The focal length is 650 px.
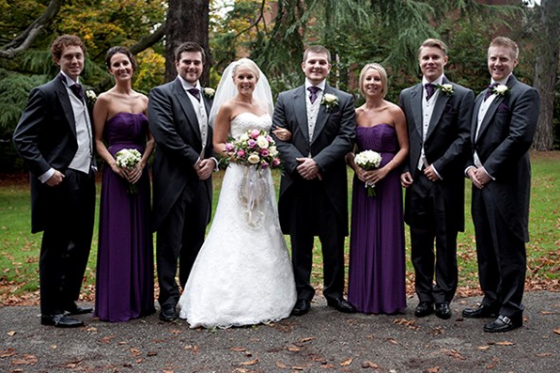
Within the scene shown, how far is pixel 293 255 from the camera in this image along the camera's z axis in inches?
259

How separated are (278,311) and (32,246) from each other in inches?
277

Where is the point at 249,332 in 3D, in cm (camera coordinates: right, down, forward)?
(-27, 130, 584)

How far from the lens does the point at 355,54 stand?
24881mm

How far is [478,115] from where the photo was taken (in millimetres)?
5987

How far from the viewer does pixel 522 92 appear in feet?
18.7

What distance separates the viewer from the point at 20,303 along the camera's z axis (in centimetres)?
752

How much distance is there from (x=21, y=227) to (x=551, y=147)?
2038 centimetres

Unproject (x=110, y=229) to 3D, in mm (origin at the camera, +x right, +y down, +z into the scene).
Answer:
(-1606, 409, 6199)

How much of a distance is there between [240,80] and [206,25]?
5.26 m

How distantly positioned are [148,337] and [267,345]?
1073mm

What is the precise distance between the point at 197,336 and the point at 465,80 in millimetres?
22172

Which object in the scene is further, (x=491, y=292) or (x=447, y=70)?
(x=447, y=70)

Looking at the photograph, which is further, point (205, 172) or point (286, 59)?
point (286, 59)

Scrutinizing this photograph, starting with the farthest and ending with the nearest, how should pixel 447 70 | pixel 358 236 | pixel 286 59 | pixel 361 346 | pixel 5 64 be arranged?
pixel 447 70, pixel 5 64, pixel 286 59, pixel 358 236, pixel 361 346

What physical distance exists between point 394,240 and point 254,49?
8934 millimetres

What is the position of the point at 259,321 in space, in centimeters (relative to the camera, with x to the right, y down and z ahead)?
(-19, 125, 605)

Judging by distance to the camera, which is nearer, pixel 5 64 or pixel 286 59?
pixel 286 59

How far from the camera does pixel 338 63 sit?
25.4m

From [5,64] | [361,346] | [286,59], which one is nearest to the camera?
[361,346]

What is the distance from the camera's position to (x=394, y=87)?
24698mm

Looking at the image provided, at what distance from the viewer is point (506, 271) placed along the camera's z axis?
230 inches

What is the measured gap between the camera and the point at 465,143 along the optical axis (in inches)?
238
